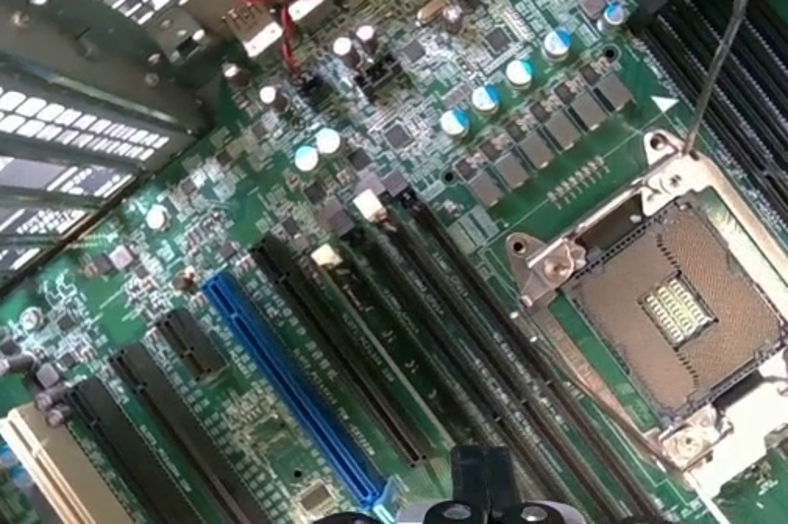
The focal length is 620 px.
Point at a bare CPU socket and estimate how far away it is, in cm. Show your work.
Pixel: (676, 309)
Edge pixels: (624, 239), (732, 381)
Span in pixels = sqrt((732 - 624)^2 + (381 - 239)^2) = 178 px
Physical span: about 5.7 cm
Depth = focal length * physical span / span in pixels = 620 * 5.7 / 178 = 19.9 cm
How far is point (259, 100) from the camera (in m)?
0.21
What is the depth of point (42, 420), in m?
0.20
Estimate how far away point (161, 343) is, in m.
0.21
